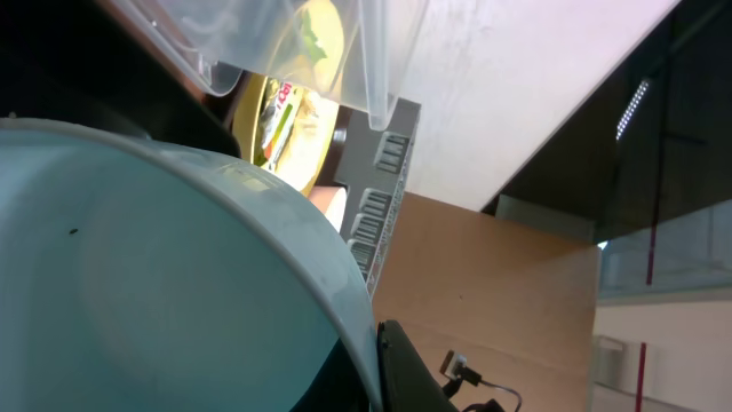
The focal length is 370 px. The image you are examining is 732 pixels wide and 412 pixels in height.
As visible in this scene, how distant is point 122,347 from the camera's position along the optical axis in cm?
12.2

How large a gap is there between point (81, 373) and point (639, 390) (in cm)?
276.7

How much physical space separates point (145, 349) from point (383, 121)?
12.9 centimetres

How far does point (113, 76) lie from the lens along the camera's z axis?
12.5cm

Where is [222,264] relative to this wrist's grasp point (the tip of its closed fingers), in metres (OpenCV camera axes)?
(-0.046, -0.015, 0.025)

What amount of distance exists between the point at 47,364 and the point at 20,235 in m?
0.041

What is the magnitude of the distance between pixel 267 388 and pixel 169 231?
64 mm

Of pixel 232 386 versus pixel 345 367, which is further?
pixel 232 386

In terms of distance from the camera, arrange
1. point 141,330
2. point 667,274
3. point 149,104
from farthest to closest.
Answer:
1. point 667,274
2. point 149,104
3. point 141,330

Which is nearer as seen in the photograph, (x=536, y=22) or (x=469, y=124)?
(x=536, y=22)

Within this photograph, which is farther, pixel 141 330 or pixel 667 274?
pixel 667 274

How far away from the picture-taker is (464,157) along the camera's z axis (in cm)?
92.9

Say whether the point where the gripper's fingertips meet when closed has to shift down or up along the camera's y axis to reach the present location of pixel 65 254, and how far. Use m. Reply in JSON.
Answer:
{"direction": "up", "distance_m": 0.020}

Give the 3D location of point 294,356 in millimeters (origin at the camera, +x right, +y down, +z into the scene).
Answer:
(-25, 51, 127)

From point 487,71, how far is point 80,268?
24.74 inches

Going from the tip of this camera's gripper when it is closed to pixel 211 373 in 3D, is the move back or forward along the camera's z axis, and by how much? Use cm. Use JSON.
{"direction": "forward", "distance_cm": 3.5}

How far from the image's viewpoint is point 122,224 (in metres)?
0.112

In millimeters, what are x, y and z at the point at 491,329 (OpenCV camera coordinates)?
(382, 382, 1157)

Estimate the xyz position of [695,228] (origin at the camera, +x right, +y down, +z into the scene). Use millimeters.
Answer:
(1388, 92, 1559)

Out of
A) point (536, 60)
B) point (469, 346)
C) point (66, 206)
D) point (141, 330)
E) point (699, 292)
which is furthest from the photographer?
point (699, 292)

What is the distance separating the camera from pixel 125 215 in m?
0.110

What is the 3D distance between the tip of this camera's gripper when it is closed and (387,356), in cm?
2.5

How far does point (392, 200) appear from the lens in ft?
1.801

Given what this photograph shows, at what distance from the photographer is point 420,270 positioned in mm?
1204

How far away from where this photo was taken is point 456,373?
23.35 inches

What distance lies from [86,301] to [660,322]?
7.781ft

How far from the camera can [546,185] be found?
1.307 m
